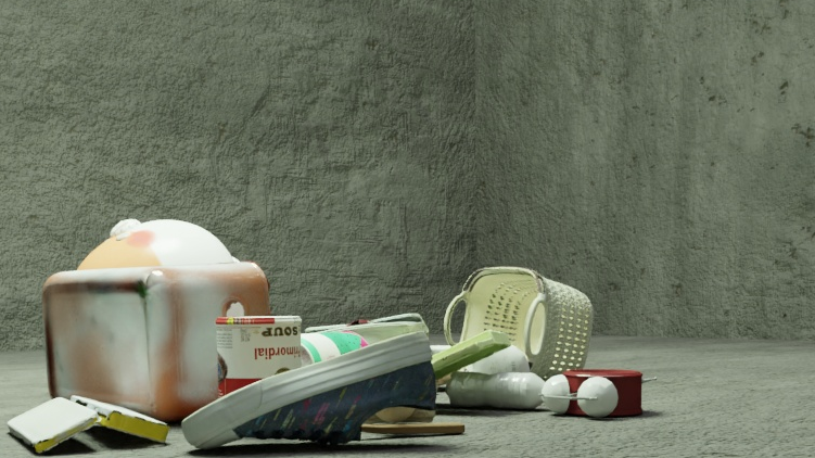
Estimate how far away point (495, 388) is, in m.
1.173
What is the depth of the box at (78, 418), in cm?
98.7
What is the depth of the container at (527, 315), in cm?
157.3
